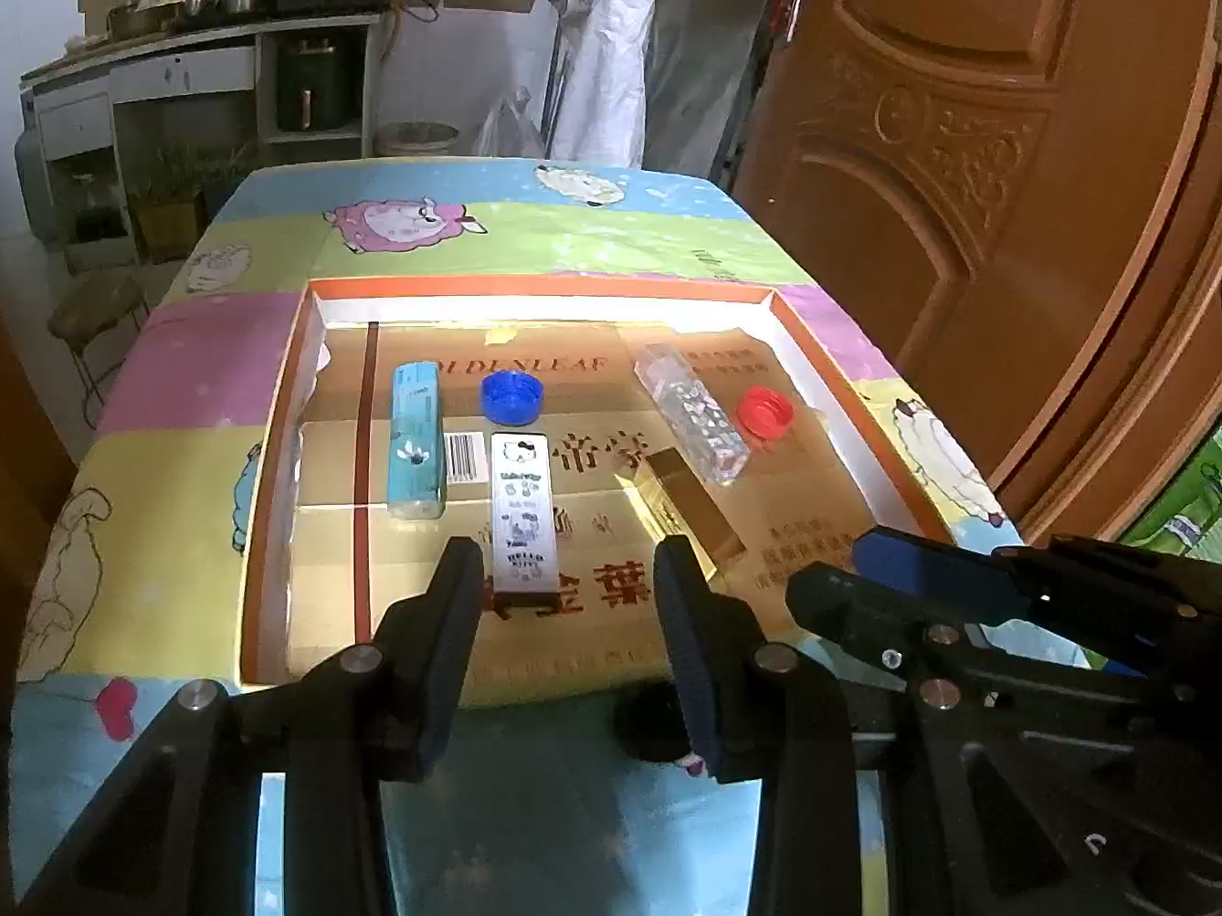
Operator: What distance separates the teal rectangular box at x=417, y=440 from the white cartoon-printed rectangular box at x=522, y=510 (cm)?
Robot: around 5.5 cm
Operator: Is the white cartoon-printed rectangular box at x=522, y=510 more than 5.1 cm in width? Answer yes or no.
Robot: no
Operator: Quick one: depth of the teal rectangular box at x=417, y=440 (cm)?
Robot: around 23.3 cm
